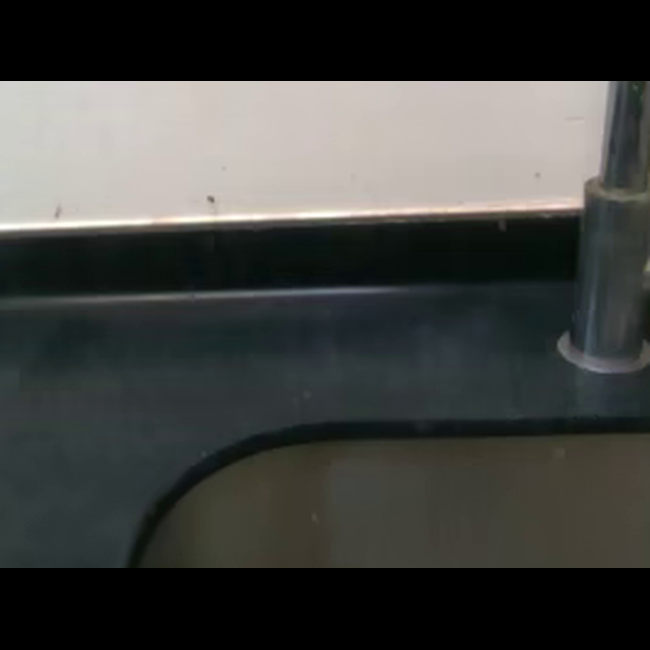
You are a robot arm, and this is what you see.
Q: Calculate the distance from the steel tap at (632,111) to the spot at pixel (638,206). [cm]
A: 4.5
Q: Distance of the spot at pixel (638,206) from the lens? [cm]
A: 38.0
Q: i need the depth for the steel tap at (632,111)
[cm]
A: 37.1
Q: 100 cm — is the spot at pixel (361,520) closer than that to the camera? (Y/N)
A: Y.
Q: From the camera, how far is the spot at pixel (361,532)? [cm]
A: 39.3
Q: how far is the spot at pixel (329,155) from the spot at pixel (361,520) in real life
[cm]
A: 22.2
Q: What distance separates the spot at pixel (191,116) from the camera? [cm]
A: 47.8
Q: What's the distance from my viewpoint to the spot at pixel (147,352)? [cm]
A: 45.8
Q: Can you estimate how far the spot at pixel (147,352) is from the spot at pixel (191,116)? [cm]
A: 14.5
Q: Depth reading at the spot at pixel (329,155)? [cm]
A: 48.8
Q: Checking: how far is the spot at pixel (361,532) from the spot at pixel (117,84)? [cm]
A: 29.3
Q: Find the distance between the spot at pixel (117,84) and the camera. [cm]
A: 47.0
